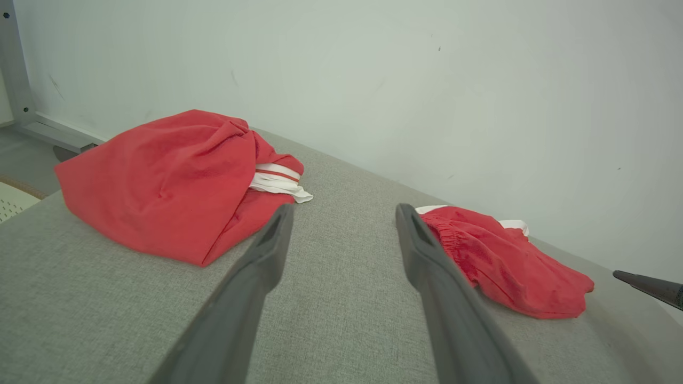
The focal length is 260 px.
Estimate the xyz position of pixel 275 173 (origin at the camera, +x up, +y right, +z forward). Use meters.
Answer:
(0.011, -0.069, 0.280)

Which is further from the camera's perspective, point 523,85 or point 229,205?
point 523,85

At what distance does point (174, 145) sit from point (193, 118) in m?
0.050

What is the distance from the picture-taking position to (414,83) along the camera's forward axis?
54.2cm

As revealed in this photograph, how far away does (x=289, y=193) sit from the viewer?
27.8 cm

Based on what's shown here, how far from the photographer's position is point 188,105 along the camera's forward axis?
601 millimetres

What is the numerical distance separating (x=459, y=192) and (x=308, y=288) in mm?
549

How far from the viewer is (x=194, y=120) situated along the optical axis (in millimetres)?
273

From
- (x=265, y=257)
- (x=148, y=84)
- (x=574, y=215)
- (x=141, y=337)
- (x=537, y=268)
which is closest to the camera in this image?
(x=265, y=257)

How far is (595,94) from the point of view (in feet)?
1.719

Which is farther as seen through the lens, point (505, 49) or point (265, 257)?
point (505, 49)

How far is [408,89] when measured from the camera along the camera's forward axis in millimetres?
547

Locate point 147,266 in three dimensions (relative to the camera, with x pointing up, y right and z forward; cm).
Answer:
(-6.0, -14.0, 18.7)

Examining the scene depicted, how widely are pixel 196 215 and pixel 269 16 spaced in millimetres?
469

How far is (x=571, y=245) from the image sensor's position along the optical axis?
2.274 feet

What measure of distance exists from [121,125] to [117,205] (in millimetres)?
604

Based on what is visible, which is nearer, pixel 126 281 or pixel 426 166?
pixel 126 281

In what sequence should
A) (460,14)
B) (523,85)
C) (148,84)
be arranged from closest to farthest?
(460,14), (523,85), (148,84)

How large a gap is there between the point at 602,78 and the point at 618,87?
4.7 cm

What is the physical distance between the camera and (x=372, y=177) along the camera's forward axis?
43.0cm

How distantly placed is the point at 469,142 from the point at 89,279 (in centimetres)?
64.6

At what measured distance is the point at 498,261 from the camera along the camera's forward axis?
24.1cm

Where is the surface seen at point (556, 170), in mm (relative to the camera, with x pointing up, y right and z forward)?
(30, 516, 605)
